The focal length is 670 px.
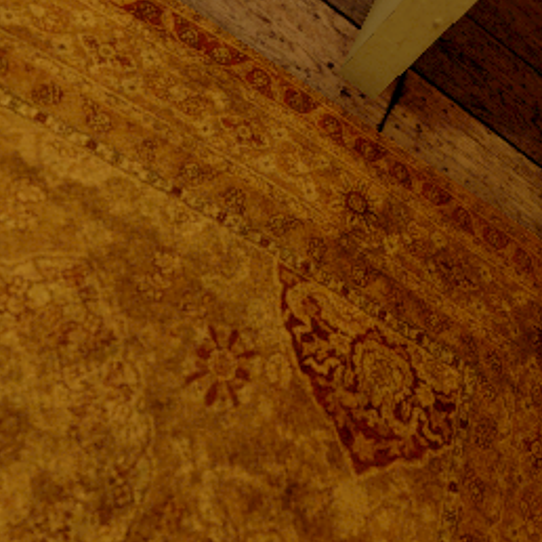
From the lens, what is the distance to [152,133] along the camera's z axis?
0.86 meters

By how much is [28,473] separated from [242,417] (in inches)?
9.1

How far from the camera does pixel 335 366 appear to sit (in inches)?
33.8

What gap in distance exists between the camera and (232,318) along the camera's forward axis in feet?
2.68

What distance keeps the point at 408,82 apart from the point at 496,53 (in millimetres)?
279

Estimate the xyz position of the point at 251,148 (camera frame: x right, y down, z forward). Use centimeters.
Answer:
(-3, -17, 92)

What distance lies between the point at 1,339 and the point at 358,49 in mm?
637

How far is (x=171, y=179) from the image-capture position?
0.84 meters

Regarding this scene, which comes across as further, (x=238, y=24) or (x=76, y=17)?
(x=238, y=24)

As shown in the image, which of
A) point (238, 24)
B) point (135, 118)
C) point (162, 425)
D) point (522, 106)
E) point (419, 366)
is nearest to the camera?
point (162, 425)

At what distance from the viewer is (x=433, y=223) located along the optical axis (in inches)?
40.3

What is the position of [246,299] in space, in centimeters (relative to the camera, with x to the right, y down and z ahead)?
(-3, 3, 84)

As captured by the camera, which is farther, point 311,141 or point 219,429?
point 311,141

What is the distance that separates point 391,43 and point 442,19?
85 millimetres

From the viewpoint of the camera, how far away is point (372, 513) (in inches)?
32.0

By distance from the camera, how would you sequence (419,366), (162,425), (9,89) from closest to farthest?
(162,425) → (9,89) → (419,366)

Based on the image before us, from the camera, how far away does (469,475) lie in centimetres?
89

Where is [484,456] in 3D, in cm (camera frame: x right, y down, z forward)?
(29, 25, 91)

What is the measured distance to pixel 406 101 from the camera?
1.12 metres

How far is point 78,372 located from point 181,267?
0.17 m

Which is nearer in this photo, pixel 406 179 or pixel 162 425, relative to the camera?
pixel 162 425

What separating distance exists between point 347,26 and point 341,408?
2.14 ft

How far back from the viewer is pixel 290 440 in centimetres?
80
